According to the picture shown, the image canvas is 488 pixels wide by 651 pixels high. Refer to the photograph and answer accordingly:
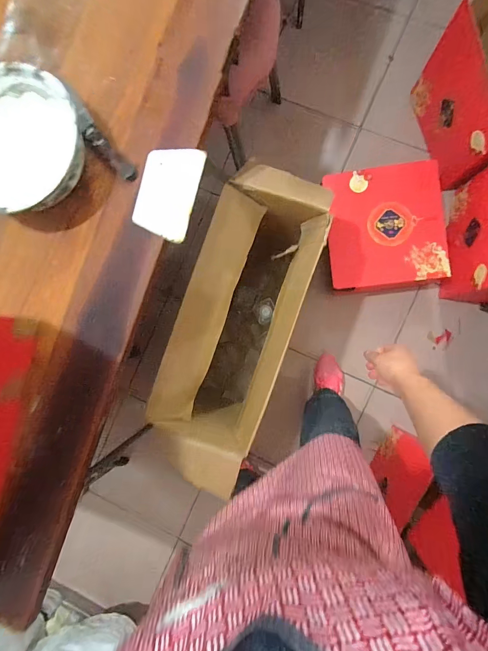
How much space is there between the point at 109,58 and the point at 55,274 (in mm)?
392

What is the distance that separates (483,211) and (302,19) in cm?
90.8

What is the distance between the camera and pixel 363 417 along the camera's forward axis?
1.150 m

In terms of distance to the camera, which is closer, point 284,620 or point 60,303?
point 284,620

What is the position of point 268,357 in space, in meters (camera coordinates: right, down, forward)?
(0.059, 0.078, 0.793)

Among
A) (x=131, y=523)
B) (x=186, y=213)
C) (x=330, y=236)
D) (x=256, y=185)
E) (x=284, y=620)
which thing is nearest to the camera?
(x=284, y=620)

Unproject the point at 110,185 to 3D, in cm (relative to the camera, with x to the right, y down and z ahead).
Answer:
(-23.1, -24.2, 57.6)

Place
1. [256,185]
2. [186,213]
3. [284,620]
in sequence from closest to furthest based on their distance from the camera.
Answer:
[284,620] < [186,213] < [256,185]

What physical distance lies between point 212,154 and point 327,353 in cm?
72.3

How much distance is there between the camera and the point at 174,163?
560mm

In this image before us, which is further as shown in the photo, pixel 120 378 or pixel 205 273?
pixel 205 273

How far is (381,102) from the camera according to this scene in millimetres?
1181

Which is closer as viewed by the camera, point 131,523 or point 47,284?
point 47,284

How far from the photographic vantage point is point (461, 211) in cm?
104.0

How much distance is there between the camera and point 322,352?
1158 millimetres

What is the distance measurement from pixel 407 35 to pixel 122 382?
1451 millimetres

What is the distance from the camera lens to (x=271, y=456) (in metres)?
1.147

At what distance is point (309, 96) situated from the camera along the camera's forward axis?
124.7 centimetres

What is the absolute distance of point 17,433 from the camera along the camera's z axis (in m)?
0.572

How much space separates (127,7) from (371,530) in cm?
93.7

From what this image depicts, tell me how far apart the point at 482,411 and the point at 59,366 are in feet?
4.129

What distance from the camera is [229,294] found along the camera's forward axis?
779 millimetres

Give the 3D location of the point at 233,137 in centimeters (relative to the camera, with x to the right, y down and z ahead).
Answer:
(-2.7, -51.2, 90.8)
